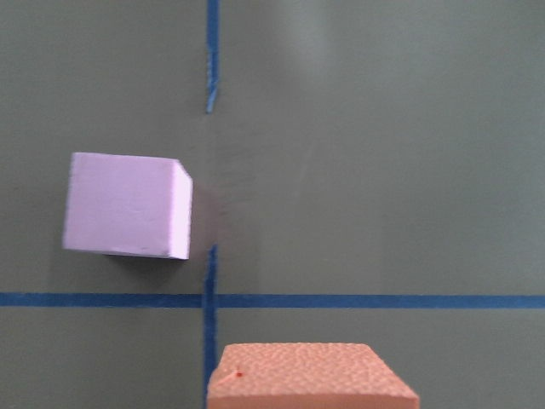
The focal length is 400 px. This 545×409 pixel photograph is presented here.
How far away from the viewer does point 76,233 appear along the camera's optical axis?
0.233m

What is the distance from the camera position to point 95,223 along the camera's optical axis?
0.234 meters

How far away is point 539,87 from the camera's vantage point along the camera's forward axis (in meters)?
0.334

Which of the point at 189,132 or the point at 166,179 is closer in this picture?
the point at 166,179

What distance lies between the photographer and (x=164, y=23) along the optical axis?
32.3 centimetres

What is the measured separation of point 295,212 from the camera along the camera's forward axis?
302mm

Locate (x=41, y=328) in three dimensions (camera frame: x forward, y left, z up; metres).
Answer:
(0.276, 0.162, -0.085)

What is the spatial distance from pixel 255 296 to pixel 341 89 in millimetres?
178

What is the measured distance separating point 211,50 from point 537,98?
0.275 metres

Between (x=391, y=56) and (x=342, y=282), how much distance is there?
19.1 cm

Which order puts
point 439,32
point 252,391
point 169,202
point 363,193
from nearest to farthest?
point 252,391 < point 169,202 < point 363,193 < point 439,32

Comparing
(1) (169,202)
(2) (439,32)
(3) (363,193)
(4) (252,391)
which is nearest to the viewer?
(4) (252,391)

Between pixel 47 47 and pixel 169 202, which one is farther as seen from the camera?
pixel 47 47

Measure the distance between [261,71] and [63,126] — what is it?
15.9cm

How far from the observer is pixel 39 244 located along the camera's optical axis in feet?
0.939

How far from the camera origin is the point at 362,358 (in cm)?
11.4

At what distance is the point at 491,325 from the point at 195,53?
12.26 inches

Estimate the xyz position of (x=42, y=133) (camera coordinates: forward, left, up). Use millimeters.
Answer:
(301, 176, 56)

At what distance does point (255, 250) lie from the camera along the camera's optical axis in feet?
0.967

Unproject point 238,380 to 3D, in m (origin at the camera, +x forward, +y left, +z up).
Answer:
(0.101, 0.009, -0.044)

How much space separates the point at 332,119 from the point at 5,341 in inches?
11.33

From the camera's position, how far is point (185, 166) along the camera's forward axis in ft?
0.995
